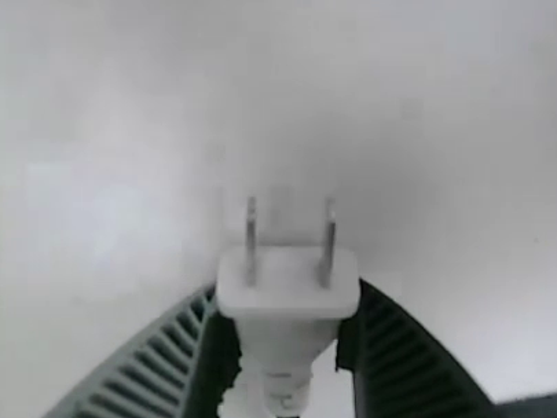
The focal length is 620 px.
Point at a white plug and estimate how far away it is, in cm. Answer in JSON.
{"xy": [286, 296], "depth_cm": 11.0}
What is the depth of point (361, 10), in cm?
9.3
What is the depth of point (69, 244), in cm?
11.6
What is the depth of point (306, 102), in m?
0.102
